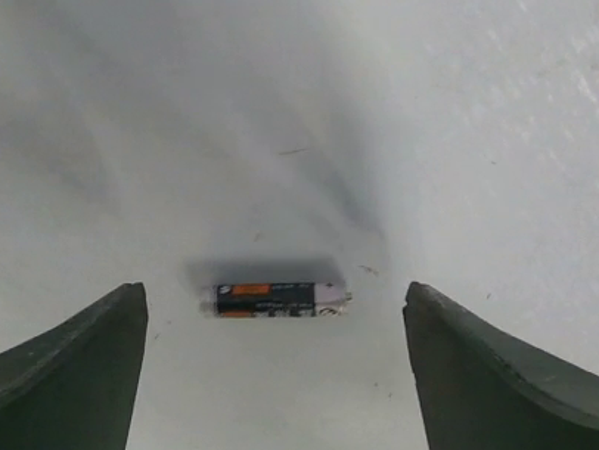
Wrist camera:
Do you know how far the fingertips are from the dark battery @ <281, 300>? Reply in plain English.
Around 14 mm, I'd say.
